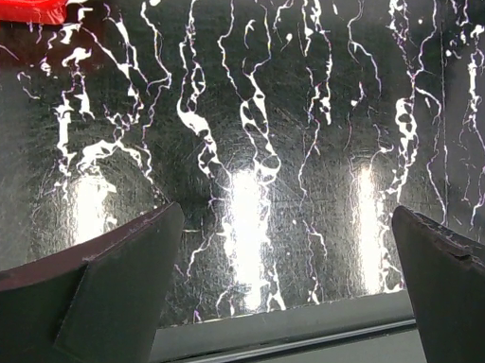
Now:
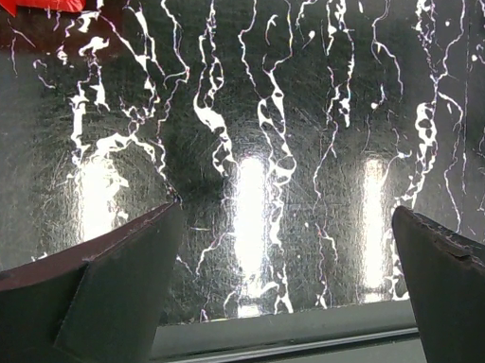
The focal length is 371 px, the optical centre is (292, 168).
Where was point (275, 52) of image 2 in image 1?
[254, 55]
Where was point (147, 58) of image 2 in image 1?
[129, 66]
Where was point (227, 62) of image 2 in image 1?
[208, 67]
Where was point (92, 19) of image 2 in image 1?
[74, 31]
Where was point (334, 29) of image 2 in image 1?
[311, 31]
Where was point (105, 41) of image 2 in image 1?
[87, 51]
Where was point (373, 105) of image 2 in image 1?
[353, 102]
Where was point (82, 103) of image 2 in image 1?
[67, 112]
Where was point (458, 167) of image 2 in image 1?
[440, 159]
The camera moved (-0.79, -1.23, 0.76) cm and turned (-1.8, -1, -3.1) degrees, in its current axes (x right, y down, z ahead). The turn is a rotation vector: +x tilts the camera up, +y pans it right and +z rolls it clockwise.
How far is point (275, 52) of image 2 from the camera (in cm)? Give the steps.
Same point in image 1: (254, 55)
Lens distortion: small
With the camera's turn undone = (254, 55) rotated by (1.8, 1, 3.1) degrees = (267, 41)
Disparity in y = 41 - 52 = -11 px
Pixels from centre = 41 - 168 = -127 px
Depth = (focal length * move down - pixels from centre * move ahead) / disparity = (371 * (-1.23) - (-127) * 0.76) / (-11) = (-456.33 - (-96.52)) / (-11) = -359.81 / (-11) = 32.7 cm
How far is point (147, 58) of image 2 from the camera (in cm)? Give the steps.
Same point in image 1: (129, 66)
Lens distortion: small
With the camera's turn undone = (129, 66) rotated by (1.8, 1, 3.1) degrees = (141, 46)
Disparity in y = 46 - 58 = -12 px
Pixels from centre = 46 - 168 = -122 px
Depth = (focal length * move down - pixels from centre * move ahead) / disparity = (371 * (-1.23) - (-122) * 0.76) / (-12) = (-456.33 - (-92.72)) / (-12) = -363.61 / (-12) = 30.3 cm
